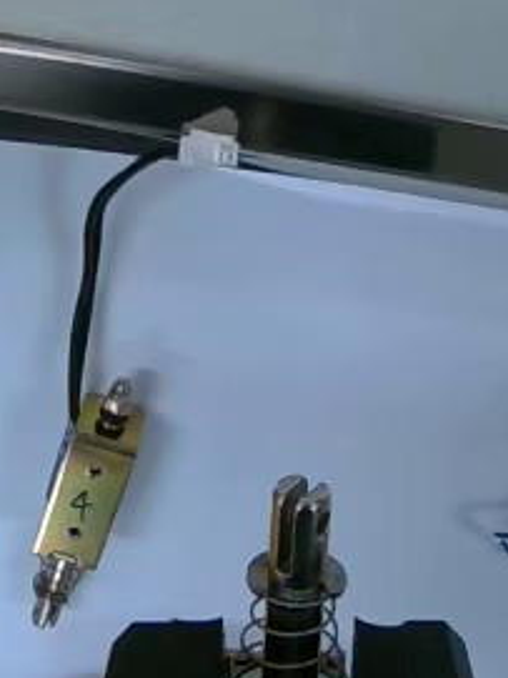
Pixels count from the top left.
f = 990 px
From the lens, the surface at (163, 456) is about 21 cm away.
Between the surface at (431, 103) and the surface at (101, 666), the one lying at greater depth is the surface at (101, 666).
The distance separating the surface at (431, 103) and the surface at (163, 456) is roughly 9 cm.
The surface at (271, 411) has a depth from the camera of 21 cm.
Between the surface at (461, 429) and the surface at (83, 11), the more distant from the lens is the surface at (461, 429).
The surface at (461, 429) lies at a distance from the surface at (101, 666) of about 10 cm.
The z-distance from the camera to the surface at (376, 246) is 19 cm.
